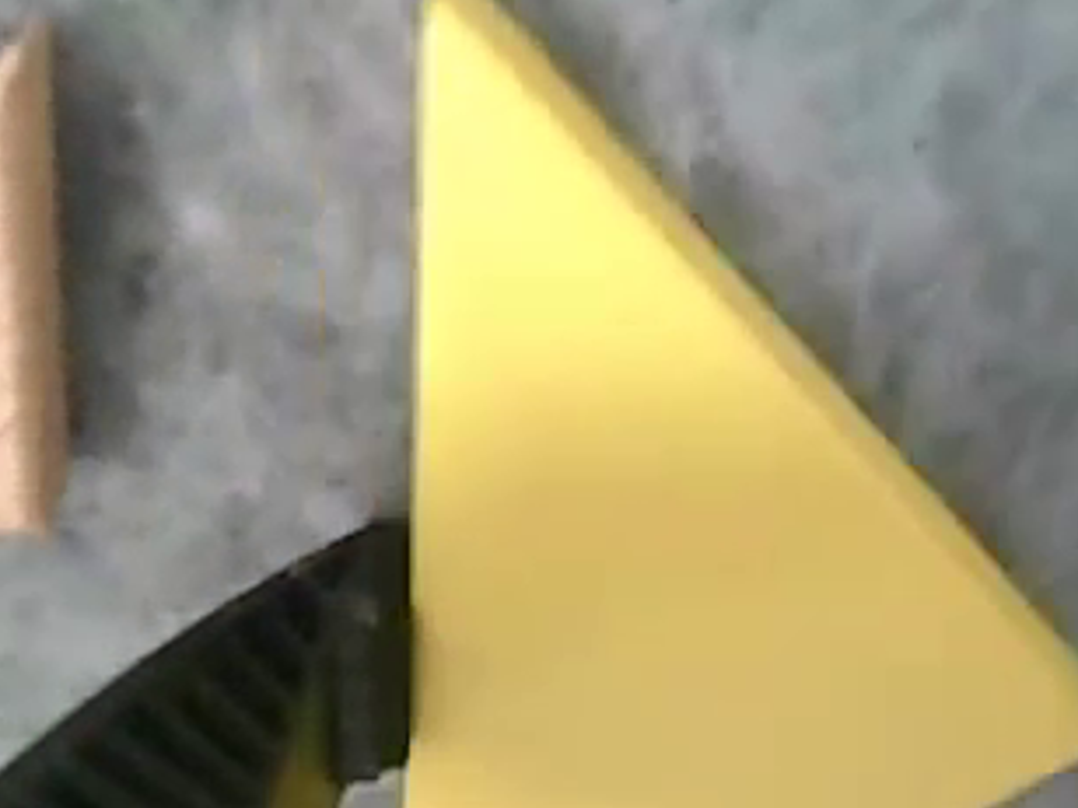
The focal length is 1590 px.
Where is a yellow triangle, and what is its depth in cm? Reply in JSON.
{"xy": [722, 666], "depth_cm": 10.8}
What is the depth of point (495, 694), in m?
0.110
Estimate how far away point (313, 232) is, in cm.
10.5
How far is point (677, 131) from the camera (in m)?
0.100
